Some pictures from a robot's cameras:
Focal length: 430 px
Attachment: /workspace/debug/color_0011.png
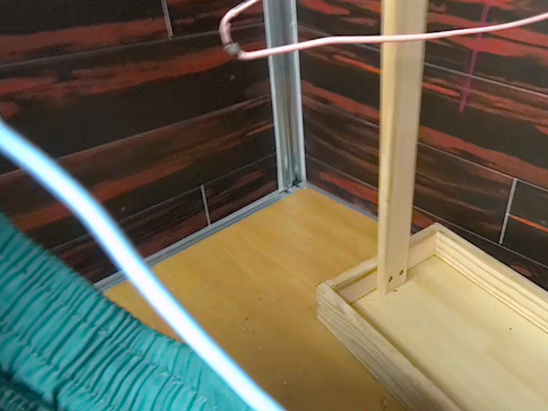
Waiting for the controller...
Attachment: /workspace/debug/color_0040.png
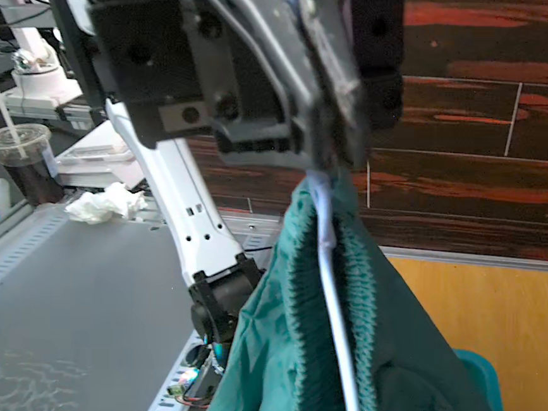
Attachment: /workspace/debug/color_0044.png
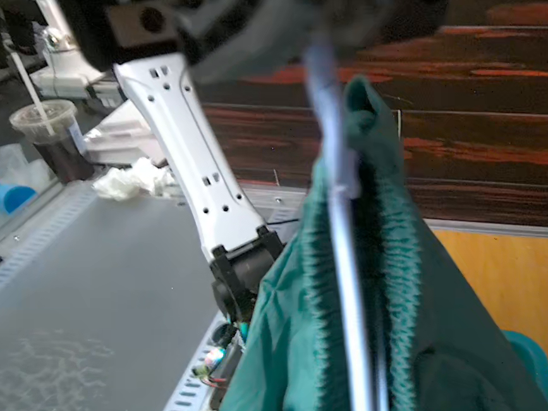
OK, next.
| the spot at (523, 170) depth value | 62.1 cm. |
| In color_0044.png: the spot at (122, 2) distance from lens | 12.8 cm. |
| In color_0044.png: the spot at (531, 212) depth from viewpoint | 65.2 cm. |
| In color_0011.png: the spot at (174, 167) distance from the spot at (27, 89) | 21.6 cm. |
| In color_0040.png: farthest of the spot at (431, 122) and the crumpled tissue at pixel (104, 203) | The crumpled tissue at pixel (104, 203). |
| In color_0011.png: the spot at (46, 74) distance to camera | 62.9 cm. |
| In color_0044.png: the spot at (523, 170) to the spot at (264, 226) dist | 44.4 cm. |
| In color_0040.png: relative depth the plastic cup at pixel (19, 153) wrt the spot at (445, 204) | 21.2 cm. |
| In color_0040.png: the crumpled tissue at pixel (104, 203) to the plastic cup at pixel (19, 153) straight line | 17.0 cm. |
